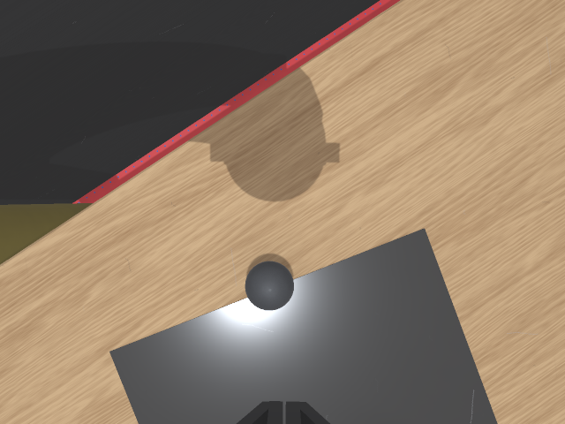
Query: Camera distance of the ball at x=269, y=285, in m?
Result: 0.43 metres
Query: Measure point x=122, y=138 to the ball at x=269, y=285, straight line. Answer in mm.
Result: 653 millimetres
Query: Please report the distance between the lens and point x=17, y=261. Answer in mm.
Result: 462 millimetres
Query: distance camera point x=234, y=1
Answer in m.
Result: 0.69 metres
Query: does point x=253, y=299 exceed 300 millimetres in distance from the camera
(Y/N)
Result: Y
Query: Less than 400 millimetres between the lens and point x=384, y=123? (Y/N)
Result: N
